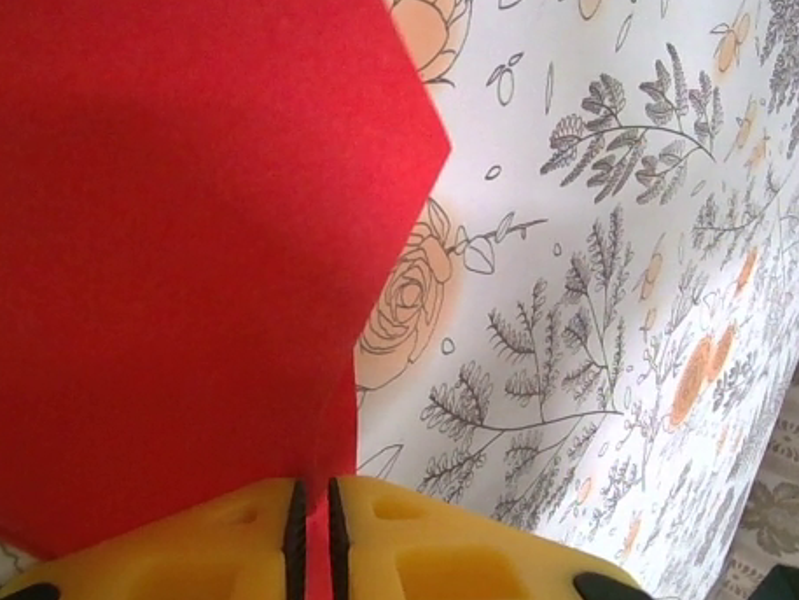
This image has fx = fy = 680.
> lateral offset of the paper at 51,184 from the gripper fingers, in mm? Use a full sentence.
I need to move sideways to line up with the paper at 51,184, and the move is 23 millimeters left.
